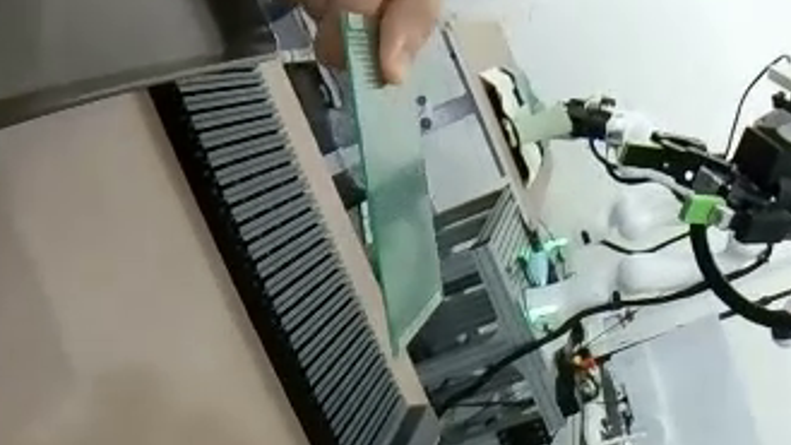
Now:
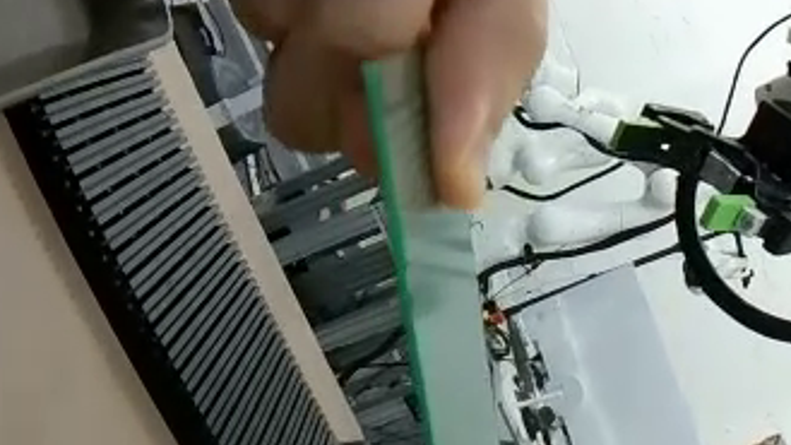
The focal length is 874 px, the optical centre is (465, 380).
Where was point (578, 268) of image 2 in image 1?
[664, 317]
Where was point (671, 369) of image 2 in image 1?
[752, 415]
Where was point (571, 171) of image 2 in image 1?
[664, 228]
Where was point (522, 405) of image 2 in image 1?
[607, 444]
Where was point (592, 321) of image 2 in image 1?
[678, 368]
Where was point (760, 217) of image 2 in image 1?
[729, 213]
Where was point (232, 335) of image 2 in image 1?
[323, 302]
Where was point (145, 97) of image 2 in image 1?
[264, 119]
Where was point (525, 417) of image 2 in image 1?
out of view
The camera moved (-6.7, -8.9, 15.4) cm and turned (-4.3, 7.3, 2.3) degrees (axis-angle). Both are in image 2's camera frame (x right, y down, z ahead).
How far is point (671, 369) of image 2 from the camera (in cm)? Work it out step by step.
Same point in image 1: (752, 415)
Lens distortion: too large to triangulate
Depth by eye ≈ 257.4 cm
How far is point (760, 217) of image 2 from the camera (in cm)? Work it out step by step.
Same point in image 1: (729, 213)
Lens distortion: too large to triangulate
Depth by eye ≈ 54.5 cm
